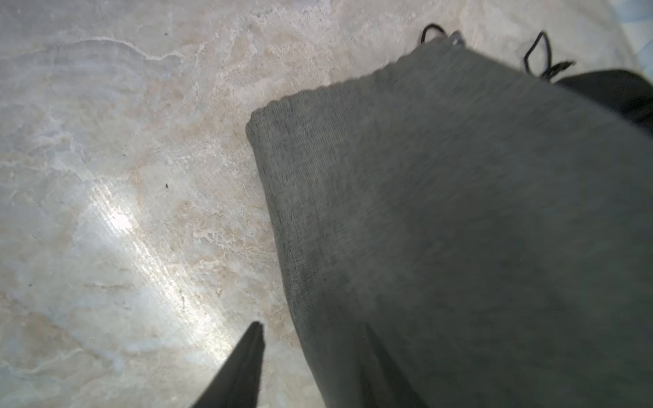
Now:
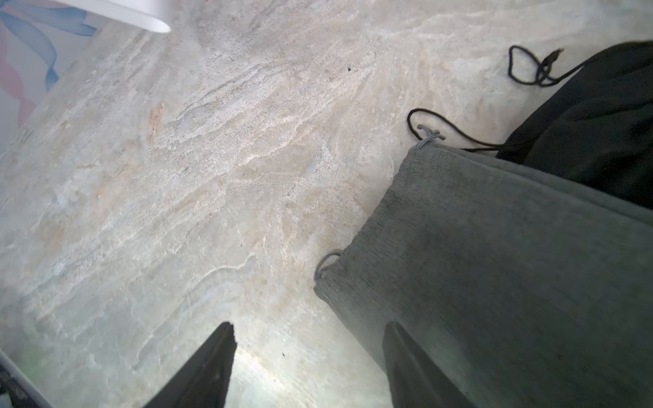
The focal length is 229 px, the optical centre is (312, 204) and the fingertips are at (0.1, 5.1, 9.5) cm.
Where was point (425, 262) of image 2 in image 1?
[383, 152]
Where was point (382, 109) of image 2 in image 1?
[407, 2]
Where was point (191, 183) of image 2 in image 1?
out of view
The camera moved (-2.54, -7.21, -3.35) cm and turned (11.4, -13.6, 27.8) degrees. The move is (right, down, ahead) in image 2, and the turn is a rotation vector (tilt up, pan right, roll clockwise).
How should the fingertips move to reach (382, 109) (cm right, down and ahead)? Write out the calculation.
In image 1: (407, 2)
Lens distortion: small
With the camera's turn undone = (407, 2) rotated by (-11.4, 13.6, -27.8) degrees = (363, 30)
Parallax in y = 30 - 109 = -79 px
Pixels from centre = 30 - 204 = -174 px
Depth = (focal length × move down - pixels from centre × move ahead) / parallax = (229 × (-7.21) - (-174) × (-3.35)) / (-79) = (-1651.09 - 582.9) / (-79) = -2233.99 / (-79) = 28.3 cm
Right of the camera ≈ 8.7 cm
Down from the camera ≈ -10.8 cm
Offset = (right, down, depth) - fingertips = (8.7, -10.8, 28.3) - (0.1, 5.1, 9.5) = (8.6, -15.9, 18.8) cm
Between the fingers? no
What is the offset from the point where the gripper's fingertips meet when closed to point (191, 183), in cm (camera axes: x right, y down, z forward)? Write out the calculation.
In image 1: out of view, so can't triangulate
Depth ≈ 28.1 cm
Right of the camera ≈ -14.7 cm
Down from the camera ≈ -2.4 cm
Offset = (right, down, depth) - fingertips = (-14.7, -2.4, 28.1) - (0.1, 5.1, 9.5) = (-14.8, -7.5, 18.6) cm
Between the fingers? no
